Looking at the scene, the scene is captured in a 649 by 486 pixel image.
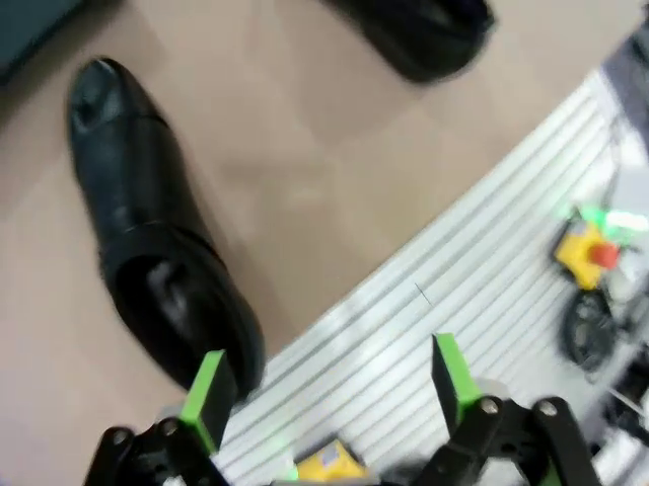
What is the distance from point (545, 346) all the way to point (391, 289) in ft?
1.035

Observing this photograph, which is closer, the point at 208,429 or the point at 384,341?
the point at 208,429

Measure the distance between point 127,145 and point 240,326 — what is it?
0.463ft

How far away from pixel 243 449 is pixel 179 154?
407 mm

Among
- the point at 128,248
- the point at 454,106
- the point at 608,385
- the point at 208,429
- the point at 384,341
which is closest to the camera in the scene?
the point at 208,429

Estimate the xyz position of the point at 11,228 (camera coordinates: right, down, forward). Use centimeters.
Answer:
(-28.5, -1.9, 24.3)

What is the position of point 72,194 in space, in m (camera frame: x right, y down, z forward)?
(-0.212, -0.045, 0.253)

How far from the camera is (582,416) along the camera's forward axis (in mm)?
583

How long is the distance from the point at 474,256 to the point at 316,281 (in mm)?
274

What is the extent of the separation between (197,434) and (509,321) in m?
0.520

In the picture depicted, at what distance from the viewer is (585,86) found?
481mm

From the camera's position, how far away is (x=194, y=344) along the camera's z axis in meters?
0.223

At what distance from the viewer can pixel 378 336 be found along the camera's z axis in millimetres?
468

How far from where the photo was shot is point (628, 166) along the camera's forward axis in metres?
0.478

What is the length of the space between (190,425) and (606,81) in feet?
2.555

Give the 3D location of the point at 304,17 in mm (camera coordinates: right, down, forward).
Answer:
(-19, -196, 269)

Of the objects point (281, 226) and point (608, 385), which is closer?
point (281, 226)

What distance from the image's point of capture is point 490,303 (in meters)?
0.494

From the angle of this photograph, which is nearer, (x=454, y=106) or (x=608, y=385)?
(x=454, y=106)

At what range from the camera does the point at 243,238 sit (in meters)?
0.286

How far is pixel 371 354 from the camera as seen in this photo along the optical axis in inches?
18.50

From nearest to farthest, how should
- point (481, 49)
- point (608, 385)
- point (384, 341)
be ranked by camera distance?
1. point (481, 49)
2. point (384, 341)
3. point (608, 385)

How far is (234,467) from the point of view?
459 millimetres
